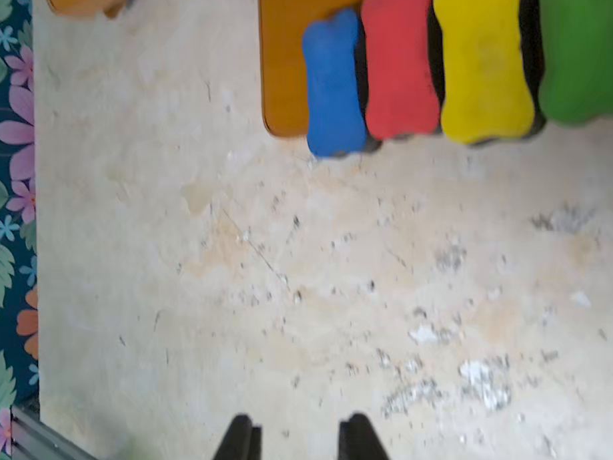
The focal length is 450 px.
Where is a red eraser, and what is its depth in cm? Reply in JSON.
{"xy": [405, 107], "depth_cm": 20.8}
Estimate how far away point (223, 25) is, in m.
0.34
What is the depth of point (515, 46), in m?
0.18
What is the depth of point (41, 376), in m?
0.56
